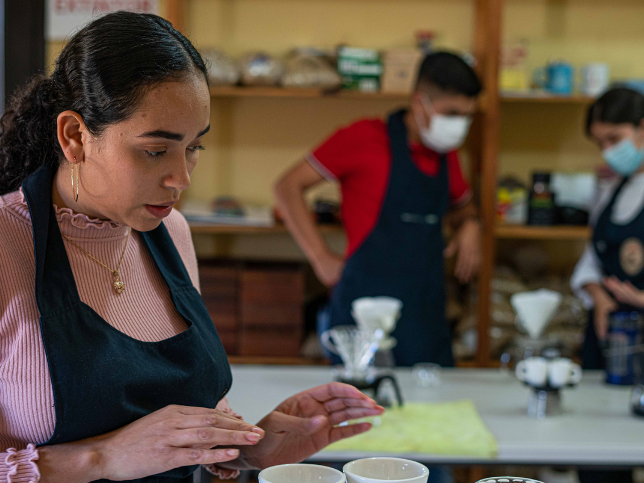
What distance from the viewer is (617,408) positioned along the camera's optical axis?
2.08 m

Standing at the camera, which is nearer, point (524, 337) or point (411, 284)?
point (524, 337)

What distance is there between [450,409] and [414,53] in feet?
6.83

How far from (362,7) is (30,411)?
3.31m

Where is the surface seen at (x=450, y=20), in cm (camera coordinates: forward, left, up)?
(394, -69, 119)

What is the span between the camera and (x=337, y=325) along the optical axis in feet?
9.35

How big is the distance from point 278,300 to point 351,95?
1.07m

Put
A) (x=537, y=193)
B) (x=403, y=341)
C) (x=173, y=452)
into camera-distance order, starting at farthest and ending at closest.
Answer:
(x=537, y=193), (x=403, y=341), (x=173, y=452)

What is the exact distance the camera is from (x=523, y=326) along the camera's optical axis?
7.56ft

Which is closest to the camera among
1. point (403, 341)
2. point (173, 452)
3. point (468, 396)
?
point (173, 452)

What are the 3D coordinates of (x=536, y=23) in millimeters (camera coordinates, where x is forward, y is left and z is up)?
(3985, -1162, 1184)

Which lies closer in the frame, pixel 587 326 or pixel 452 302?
pixel 587 326

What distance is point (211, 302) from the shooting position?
3.55 metres

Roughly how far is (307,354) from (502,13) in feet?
6.13

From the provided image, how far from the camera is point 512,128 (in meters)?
4.02

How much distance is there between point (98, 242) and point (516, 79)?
2.89m

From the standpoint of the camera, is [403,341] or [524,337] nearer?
[524,337]

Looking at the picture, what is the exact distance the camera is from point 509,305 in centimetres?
362

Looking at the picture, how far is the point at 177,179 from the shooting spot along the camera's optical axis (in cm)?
111

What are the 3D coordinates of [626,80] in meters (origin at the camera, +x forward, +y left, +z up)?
(3.91, -1.61, 0.86)

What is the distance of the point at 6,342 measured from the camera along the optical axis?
1.04 metres

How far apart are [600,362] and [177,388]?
2090 mm

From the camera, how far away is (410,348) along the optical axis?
2.79m
